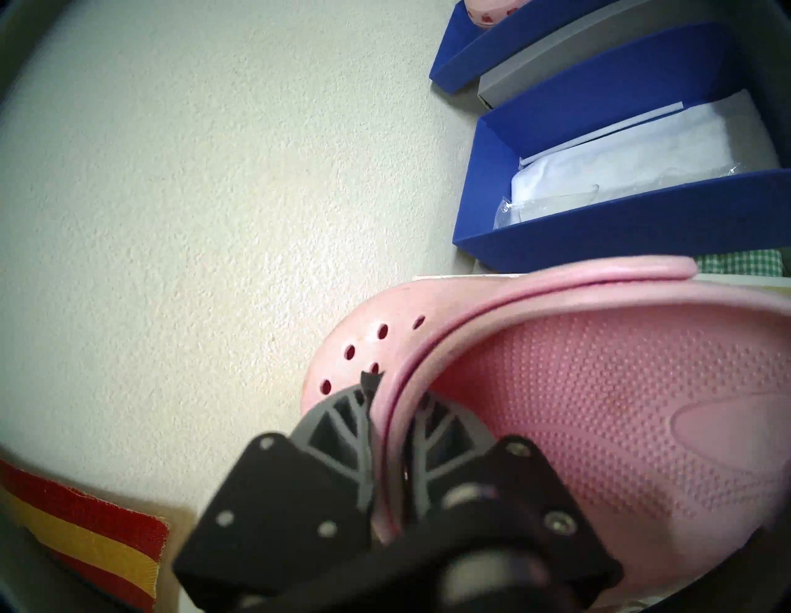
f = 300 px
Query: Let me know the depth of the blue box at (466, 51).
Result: Approx. 27.1 cm
